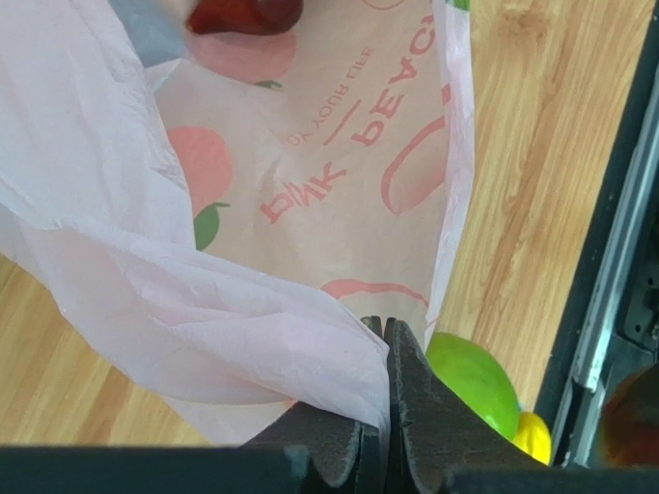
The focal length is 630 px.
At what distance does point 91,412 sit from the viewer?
0.333m

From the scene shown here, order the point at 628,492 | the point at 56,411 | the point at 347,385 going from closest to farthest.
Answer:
the point at 628,492
the point at 347,385
the point at 56,411

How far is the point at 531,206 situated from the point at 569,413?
0.158 m

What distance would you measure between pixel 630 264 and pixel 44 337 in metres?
0.410

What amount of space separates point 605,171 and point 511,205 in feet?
0.335

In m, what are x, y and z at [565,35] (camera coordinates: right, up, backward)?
(0.186, 0.166, -0.478)

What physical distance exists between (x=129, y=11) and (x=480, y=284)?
0.897ft

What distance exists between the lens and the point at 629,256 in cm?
47.5

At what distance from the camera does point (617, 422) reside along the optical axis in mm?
212

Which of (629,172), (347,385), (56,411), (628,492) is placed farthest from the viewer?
(629,172)

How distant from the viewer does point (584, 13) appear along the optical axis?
0.487 meters

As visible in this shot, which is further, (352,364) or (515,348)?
(515,348)

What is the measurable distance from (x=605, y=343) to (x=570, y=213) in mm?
104

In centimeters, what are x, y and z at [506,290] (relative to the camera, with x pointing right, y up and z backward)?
(12.6, -3.1, -43.5)

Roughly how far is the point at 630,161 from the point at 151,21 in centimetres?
37.6

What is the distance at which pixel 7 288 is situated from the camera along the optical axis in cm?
32.5

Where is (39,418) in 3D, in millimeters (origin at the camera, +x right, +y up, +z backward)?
(-144, -86, -324)

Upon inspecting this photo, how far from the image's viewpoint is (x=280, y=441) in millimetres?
80

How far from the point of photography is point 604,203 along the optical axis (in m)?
0.479

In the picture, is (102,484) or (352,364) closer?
(102,484)

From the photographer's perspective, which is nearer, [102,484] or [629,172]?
[102,484]

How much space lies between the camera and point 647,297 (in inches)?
18.71

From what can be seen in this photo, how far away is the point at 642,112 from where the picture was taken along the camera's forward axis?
1.672 ft
